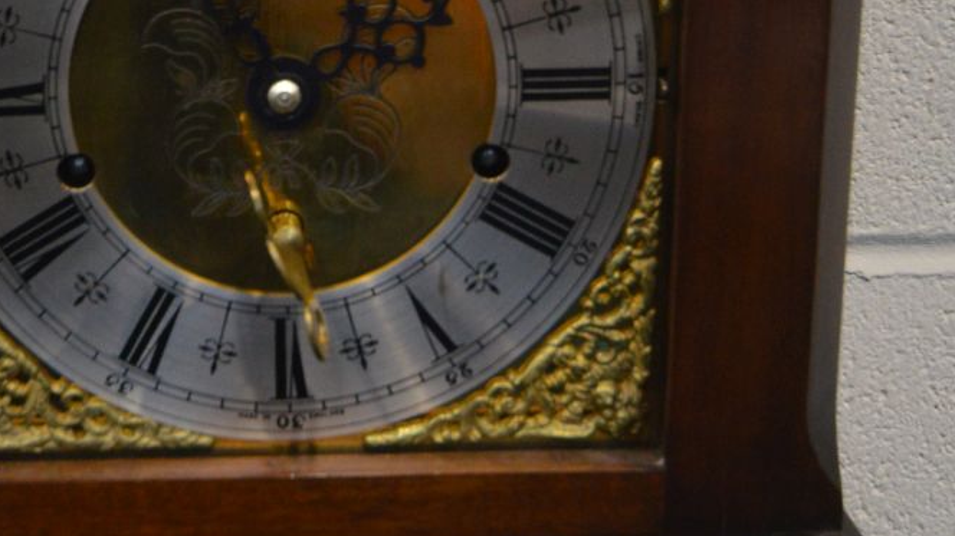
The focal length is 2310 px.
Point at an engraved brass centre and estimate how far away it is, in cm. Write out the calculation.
Location: (265, 25)
Opposite edges: (74, 102), (494, 56)
Apparent size = sqrt((494 - 74)**2 + (102 - 56)**2) = 423 px
Real size ~ 13.3 cm
Distance = focal length * real size / apparent size = 2310 * 13.3 / 423 = 72.6 cm
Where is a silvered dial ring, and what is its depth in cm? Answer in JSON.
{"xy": [239, 2], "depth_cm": 72.0}
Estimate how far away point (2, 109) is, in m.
0.723
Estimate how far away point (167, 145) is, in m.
0.728
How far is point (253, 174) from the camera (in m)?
0.730
